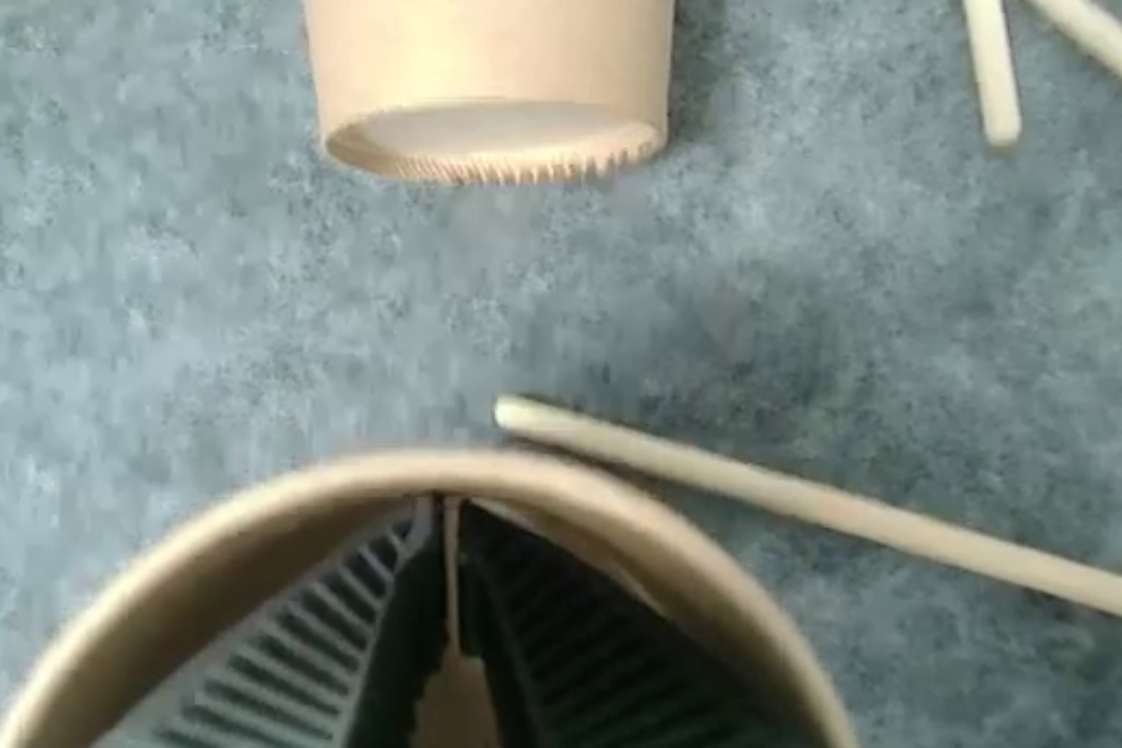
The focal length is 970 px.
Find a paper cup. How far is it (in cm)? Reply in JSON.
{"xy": [487, 3], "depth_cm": 11.7}
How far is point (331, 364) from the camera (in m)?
0.163
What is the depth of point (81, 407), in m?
0.168
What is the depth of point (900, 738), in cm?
14.4
